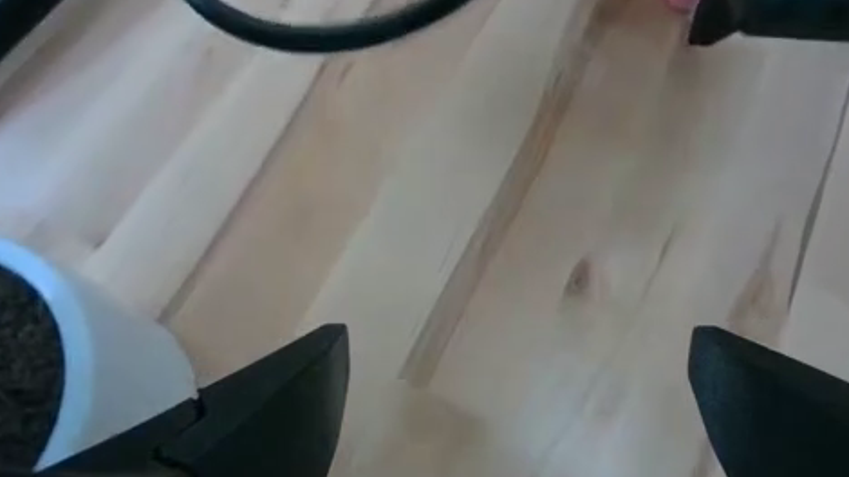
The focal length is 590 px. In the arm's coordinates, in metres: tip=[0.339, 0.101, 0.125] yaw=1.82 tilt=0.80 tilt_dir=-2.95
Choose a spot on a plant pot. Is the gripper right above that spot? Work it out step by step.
Plant pot: pixel (11, 342)
Going straight down, the gripper lands at: (478, 440)
Offset right in the picture ≈ -0.138 m
Offset up in the picture ≈ 0.017 m
Picture right, in the arm's axes = (cos(yaw), sin(yaw)) = (cos(1.82), sin(1.82)) = (-0.247, 0.969)
Picture up, in the arm's axes = (-sin(yaw), cos(yaw)) = (-0.969, -0.247)
Move = offset right × picture right + offset up × picture up = -0.138 × (-0.247, 0.969) + 0.017 × (-0.969, -0.247) = (0.018, -0.138) m
Target = tip + move = (0.339, 0.101) + (0.018, -0.138) = (0.357, -0.037) m
Distance to move = √(0.018² + (-0.138)²) = 0.139 m
Lined up (within 0.02 m)? 0.139 ≥ 0.02, so no
